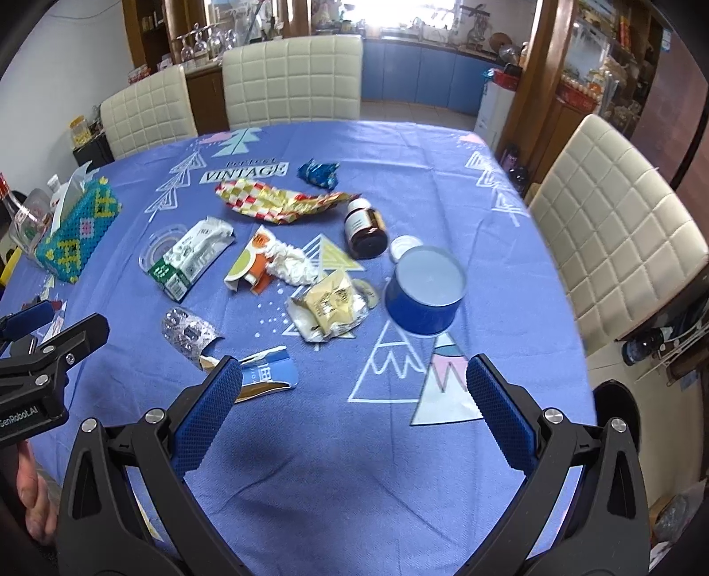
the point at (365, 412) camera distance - 23 centimeters
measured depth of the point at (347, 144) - 48 centimeters
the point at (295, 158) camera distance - 45 centimeters
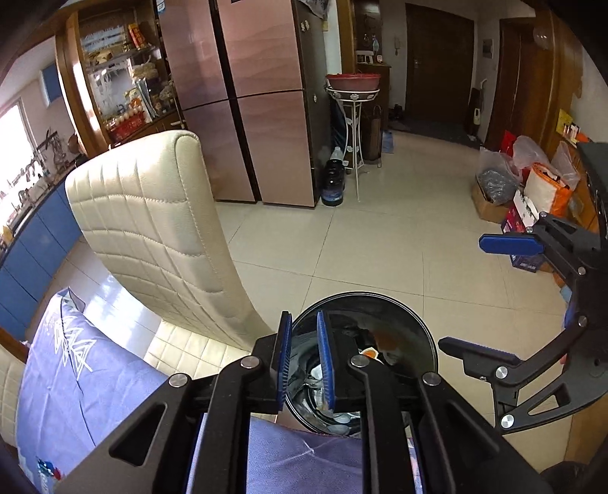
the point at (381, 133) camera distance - 161 centimeters
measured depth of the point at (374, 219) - 140 centimeters
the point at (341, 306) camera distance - 35 centimeters
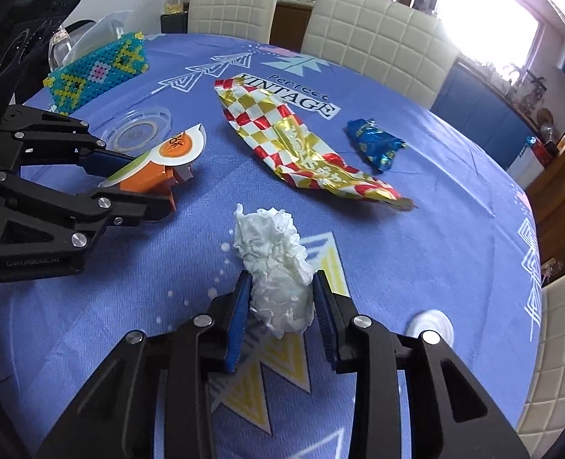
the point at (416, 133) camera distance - 26 centimeters
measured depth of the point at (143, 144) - 19 centimeters
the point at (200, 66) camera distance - 31 centimeters
